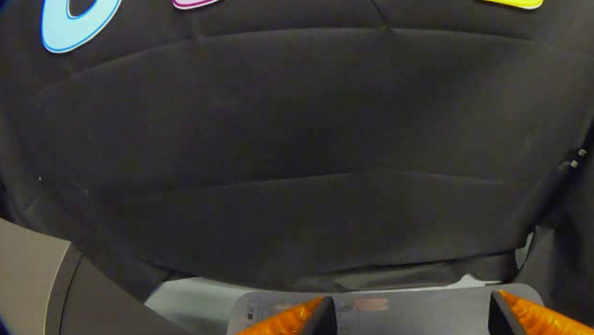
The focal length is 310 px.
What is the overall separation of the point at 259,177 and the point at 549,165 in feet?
2.368

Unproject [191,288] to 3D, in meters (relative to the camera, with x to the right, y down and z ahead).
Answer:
(-0.545, 0.610, 1.309)

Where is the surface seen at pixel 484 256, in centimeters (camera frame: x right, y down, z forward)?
(65.9, 38.1, 93.3)

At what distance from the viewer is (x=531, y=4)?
1.189ft

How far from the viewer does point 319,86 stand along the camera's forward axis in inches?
21.40

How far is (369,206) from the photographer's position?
739 millimetres

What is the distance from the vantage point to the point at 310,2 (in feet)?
1.448

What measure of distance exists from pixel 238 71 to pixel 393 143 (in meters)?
0.348

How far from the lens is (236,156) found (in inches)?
26.18

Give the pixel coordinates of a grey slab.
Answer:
(22, 285)

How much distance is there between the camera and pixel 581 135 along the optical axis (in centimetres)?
52.0

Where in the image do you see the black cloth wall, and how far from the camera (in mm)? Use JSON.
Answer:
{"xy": [330, 138], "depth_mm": 614}

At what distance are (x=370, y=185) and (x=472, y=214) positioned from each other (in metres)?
0.323

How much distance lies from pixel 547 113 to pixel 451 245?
553 mm

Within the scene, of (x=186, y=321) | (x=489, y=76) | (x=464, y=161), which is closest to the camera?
(x=489, y=76)

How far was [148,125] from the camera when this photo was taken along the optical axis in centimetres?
62.9

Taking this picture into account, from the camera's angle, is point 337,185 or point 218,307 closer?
point 337,185

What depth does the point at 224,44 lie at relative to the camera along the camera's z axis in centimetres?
50.4

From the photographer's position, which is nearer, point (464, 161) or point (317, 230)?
point (464, 161)
